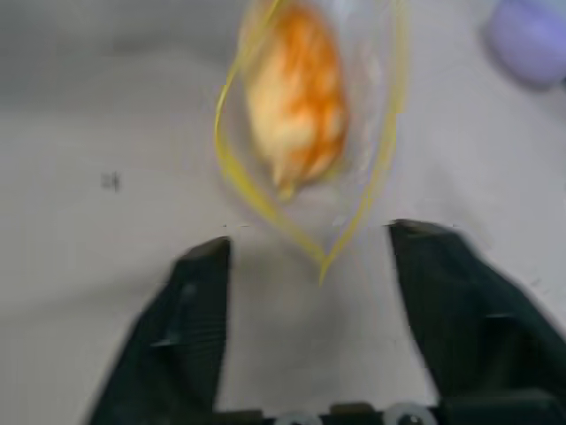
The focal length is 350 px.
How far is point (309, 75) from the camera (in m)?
0.182
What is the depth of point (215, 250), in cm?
9.0
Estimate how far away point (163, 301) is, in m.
0.071
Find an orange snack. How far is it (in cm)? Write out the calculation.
Location: (296, 96)
Endpoints: (246, 108), (344, 93)
Size in pixels = √((344 − 246)² + (108 − 93)²) = 99 px
Actual size ≈ 5.5 cm
Depth = focal length × actual size ÷ size in pixels = 350 × 5.5 ÷ 99 = 19.4 cm
